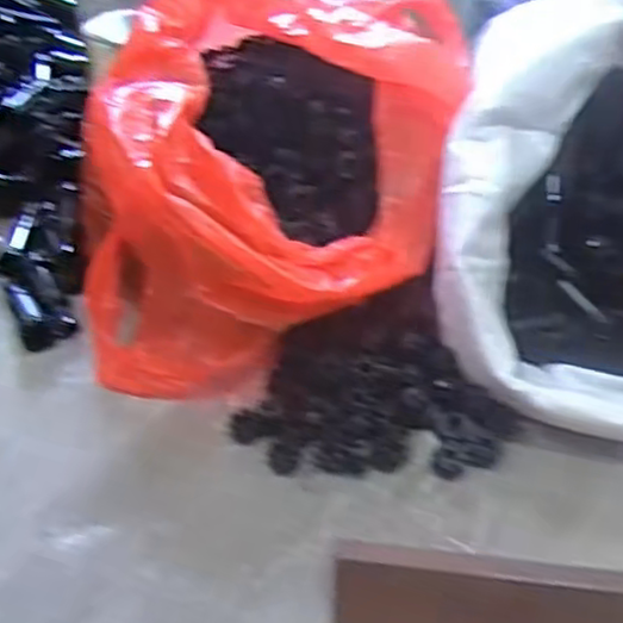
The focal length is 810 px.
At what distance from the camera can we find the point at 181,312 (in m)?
0.475

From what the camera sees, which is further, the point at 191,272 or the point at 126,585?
the point at 191,272

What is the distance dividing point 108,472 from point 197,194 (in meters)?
0.163

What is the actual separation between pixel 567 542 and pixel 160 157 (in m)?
0.299

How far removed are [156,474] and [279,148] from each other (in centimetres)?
26.5

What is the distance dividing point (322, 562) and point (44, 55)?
57.5 centimetres

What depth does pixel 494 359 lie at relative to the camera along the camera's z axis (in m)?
0.437

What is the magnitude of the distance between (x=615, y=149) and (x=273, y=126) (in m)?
0.232

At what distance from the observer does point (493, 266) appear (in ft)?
1.518

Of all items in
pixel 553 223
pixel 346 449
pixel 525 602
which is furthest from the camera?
pixel 553 223

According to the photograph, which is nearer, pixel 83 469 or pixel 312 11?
pixel 83 469

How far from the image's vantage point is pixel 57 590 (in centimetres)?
39.2

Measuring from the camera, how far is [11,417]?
47.0 cm

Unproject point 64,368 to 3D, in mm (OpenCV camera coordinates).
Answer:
(-156, 36, 502)

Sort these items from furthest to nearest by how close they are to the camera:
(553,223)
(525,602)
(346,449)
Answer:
(553,223)
(346,449)
(525,602)

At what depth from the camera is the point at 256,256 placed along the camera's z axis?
1.482 ft

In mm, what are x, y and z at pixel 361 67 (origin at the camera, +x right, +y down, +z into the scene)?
(32, -159, 542)

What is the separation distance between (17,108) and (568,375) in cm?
47.6

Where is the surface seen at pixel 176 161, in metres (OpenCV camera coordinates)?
(-0.076, -0.084, 0.455)

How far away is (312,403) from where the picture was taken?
472 millimetres

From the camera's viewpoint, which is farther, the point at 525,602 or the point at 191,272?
the point at 191,272

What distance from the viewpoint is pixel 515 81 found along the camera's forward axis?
47.4 centimetres

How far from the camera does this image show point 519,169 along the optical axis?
1.545 feet
